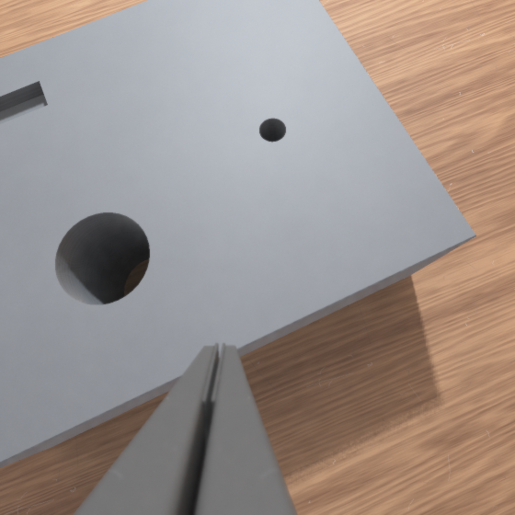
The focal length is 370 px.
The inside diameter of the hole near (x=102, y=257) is 38 mm.
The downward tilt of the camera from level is 75 degrees.
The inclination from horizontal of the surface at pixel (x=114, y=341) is 0 degrees.
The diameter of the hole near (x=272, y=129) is 12 mm.
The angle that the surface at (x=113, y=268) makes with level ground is 90 degrees.
